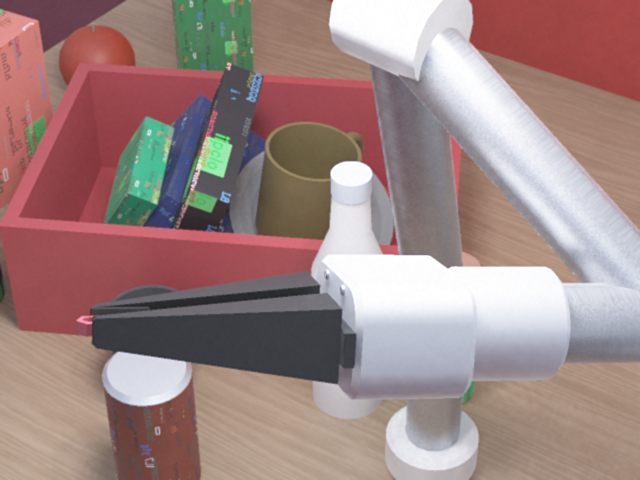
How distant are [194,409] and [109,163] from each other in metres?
0.442

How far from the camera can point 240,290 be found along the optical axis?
0.674m

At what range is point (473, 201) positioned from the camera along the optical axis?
4.345ft

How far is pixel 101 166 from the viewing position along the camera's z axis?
136.5 centimetres

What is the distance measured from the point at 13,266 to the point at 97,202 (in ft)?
0.663

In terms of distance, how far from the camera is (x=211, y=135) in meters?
1.123

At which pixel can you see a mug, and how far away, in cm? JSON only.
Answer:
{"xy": [294, 194], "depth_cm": 112.5}

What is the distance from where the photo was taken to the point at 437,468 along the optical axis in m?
1.012

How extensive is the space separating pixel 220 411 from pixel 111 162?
366 mm

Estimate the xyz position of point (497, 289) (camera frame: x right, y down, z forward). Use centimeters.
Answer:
(9.0, 2.5, 67.2)

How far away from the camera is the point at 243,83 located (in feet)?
3.855

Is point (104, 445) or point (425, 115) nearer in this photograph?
point (425, 115)

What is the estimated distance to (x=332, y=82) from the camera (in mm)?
1274

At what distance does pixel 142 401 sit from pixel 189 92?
435 millimetres

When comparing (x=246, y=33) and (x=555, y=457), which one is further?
(x=246, y=33)

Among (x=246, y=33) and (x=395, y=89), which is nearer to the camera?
(x=395, y=89)

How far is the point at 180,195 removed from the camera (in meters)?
1.164

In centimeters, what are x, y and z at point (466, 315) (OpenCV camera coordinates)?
(7.1, 3.7, 64.1)

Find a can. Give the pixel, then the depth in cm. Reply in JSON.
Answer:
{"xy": [152, 418], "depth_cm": 95.6}
